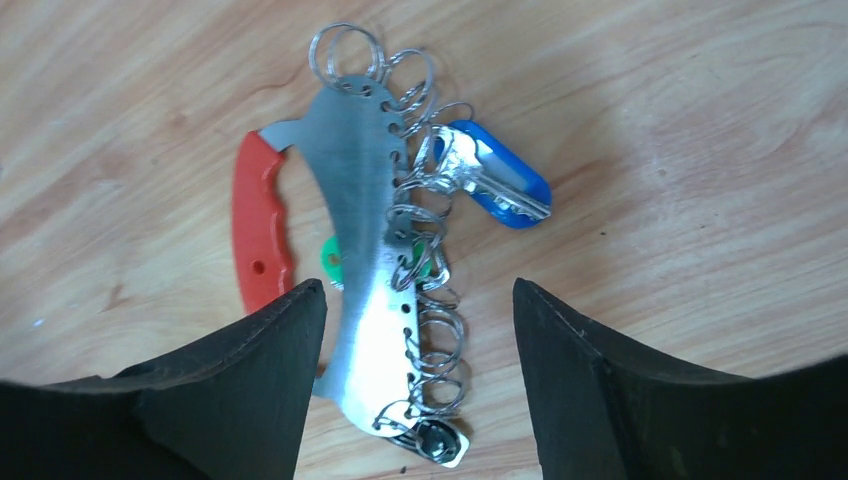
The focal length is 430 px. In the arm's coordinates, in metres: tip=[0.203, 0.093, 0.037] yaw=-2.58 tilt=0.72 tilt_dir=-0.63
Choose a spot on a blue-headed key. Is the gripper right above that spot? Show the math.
Blue-headed key: at (495, 180)
Spot straight below the gripper: (423, 271)
Offset right in the image ~ 0.028 m
Offset up in the image ~ 0.037 m
Image right, in the arm's axes = (cos(yaw), sin(yaw)) = (cos(-2.58), sin(-2.58)) = (-0.846, -0.533)
Image up, in the arm's axes = (-sin(yaw), cos(yaw)) = (0.533, -0.846)
Move = offset right * image right + offset up * image up = 0.028 * (-0.846, -0.533) + 0.037 * (0.533, -0.846) = (-0.004, -0.046) m
Goal = tip + move = (0.203, 0.093) + (-0.004, -0.046) = (0.199, 0.047) m
Distance to move = sqrt((-0.004)**2 + (-0.046)**2) = 0.046 m
Lined up (within 0.02 m)? 0.046 >= 0.02, so no
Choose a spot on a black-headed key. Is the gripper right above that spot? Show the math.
Black-headed key: at (432, 440)
Spot straight below the gripper: (423, 271)
Offset right in the image ~ 0.004 m
Offset up in the image ~ -0.076 m
Image right, in the arm's axes = (cos(yaw), sin(yaw)) = (cos(-2.58), sin(-2.58)) = (-0.846, -0.533)
Image up, in the arm's axes = (-sin(yaw), cos(yaw)) = (0.533, -0.846)
Move = offset right * image right + offset up * image up = 0.004 * (-0.846, -0.533) + (-0.076) * (0.533, -0.846) = (-0.044, 0.062) m
Goal = tip + move = (0.203, 0.093) + (-0.044, 0.062) = (0.159, 0.155) m
Distance to move = sqrt((-0.044)**2 + 0.062**2) = 0.076 m
Lined up (within 0.02 m)? 0.076 >= 0.02, so no
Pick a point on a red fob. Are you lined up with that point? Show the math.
Red fob: at (260, 225)
Spot straight below the gripper: (423, 271)
Offset right in the image ~ -0.076 m
Offset up in the image ~ 0.015 m
Image right, in the arm's axes = (cos(yaw), sin(yaw)) = (cos(-2.58), sin(-2.58)) = (-0.846, -0.533)
Image up, in the arm's axes = (-sin(yaw), cos(yaw)) = (0.533, -0.846)
Move = offset right * image right + offset up * image up = -0.076 * (-0.846, -0.533) + 0.015 * (0.533, -0.846) = (0.072, 0.028) m
Goal = tip + move = (0.203, 0.093) + (0.072, 0.028) = (0.275, 0.121) m
Distance to move = sqrt(0.072**2 + 0.028**2) = 0.077 m
Lined up (within 0.02 m)? 0.077 >= 0.02, so no
